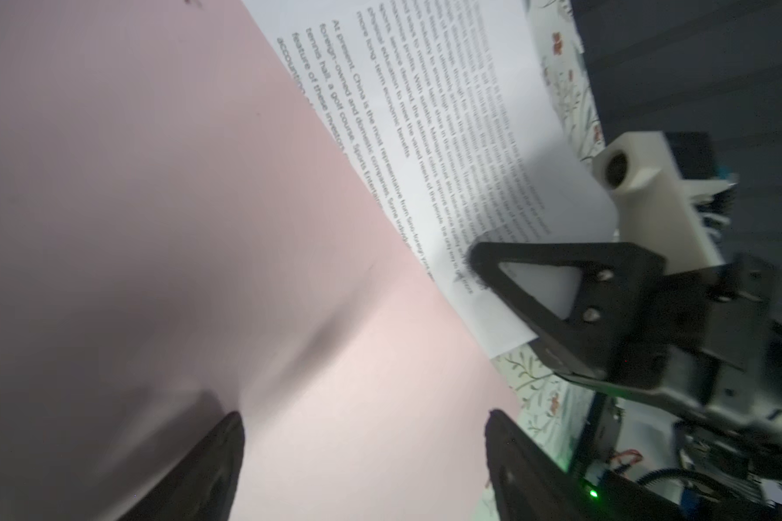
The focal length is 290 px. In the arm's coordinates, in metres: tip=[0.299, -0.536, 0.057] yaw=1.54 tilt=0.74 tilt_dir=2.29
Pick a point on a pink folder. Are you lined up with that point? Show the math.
Pink folder: pixel (185, 273)
Going straight down, the gripper lands at: (316, 392)
Offset right in the image: about -0.047 m
Offset up in the image: about 0.047 m
Image right, in the arm's axes = (cos(yaw), sin(yaw)) = (cos(1.54), sin(1.54)) = (0.031, 1.000)
Image up, in the arm's axes = (-sin(yaw), cos(yaw)) = (-1.000, 0.031)
Move = offset right * image right + offset up * image up = -0.047 * (0.031, 1.000) + 0.047 * (-1.000, 0.031) = (-0.048, -0.046) m
New position = tip + move = (0.299, -0.536) + (-0.048, -0.046) = (0.251, -0.582) m
Distance to move = sqrt((-0.048)^2 + (-0.046)^2) = 0.066 m
Lined up (within 0.02 m)? 0.066 >= 0.02, so no
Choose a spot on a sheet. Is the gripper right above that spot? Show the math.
Sheet: pixel (417, 75)
Going straight down, the gripper lands at: (316, 392)
Offset right in the image: about 0.052 m
Offset up in the image: about 0.138 m
Image right, in the arm's axes = (cos(yaw), sin(yaw)) = (cos(1.54), sin(1.54)) = (0.031, 1.000)
Image up, in the arm's axes = (-sin(yaw), cos(yaw)) = (-1.000, 0.031)
Move = offset right * image right + offset up * image up = 0.052 * (0.031, 1.000) + 0.138 * (-1.000, 0.031) = (-0.136, 0.056) m
New position = tip + move = (0.299, -0.536) + (-0.136, 0.056) = (0.163, -0.480) m
Distance to move = sqrt((-0.136)^2 + 0.056^2) = 0.147 m
Lined up (within 0.02 m)? 0.147 >= 0.02, so no
